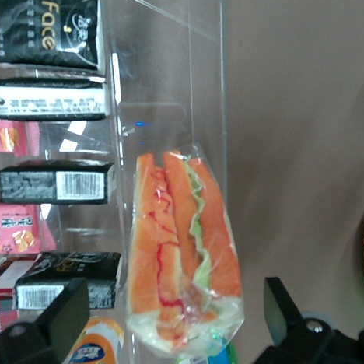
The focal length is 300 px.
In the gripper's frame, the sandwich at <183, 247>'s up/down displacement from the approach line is 2.3 centimetres up.
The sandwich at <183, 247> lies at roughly 13.7 centimetres from the camera.
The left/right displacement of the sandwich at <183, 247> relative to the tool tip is 0.3 centimetres right.
